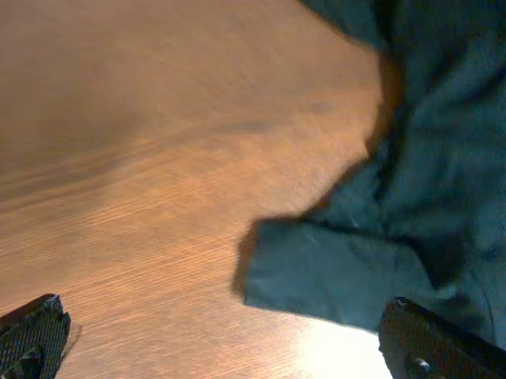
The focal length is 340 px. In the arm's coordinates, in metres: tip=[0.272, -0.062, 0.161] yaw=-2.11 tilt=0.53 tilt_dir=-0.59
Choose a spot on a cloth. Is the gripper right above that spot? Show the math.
Cloth: pixel (407, 238)
Spot straight below the gripper: (216, 256)
Offset right in the image ≈ 0.141 m
Offset up in the image ≈ 0.016 m
Image right, in the arm's axes = (cos(yaw), sin(yaw)) = (cos(-2.11), sin(-2.11)) = (-0.513, -0.858)
Image up, in the arm's axes = (-sin(yaw), cos(yaw)) = (0.858, -0.513)
Move = offset right × image right + offset up × image up = 0.141 × (-0.513, -0.858) + 0.016 × (0.858, -0.513) = (-0.059, -0.129) m
Goal = tip + move = (0.272, -0.062) + (-0.059, -0.129) = (0.213, -0.191) m
Length of the move = √((-0.059)² + (-0.129)²) = 0.142 m
Lined up (within 0.02 m)? 0.142 ≥ 0.02, so no
